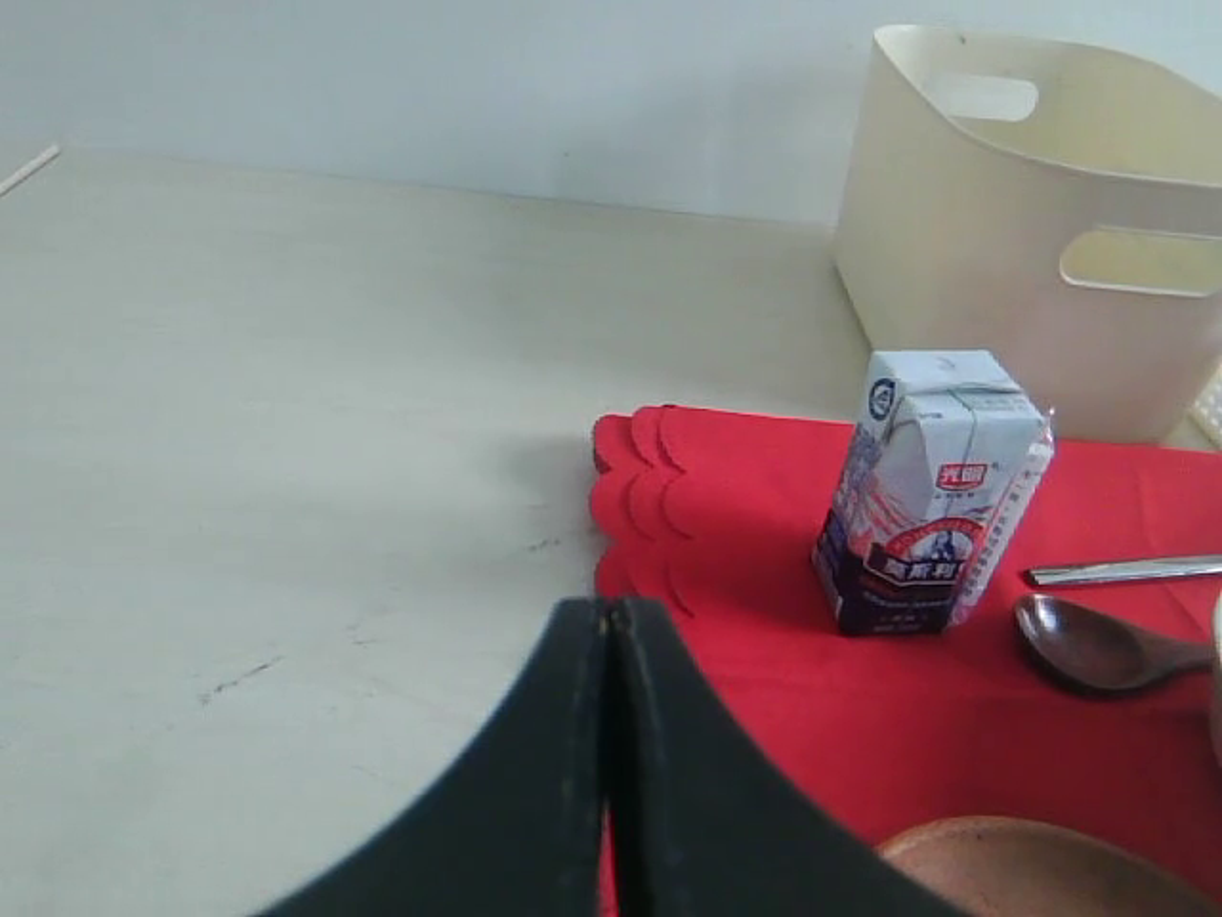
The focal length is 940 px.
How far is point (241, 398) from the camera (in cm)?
45.3
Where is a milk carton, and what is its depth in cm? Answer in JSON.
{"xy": [934, 488], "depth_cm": 30.3}
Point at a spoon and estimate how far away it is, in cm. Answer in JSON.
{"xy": [1098, 648], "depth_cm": 35.2}
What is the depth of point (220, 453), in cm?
41.8
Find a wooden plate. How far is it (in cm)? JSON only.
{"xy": [1041, 870], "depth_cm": 27.7}
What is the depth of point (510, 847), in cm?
6.6
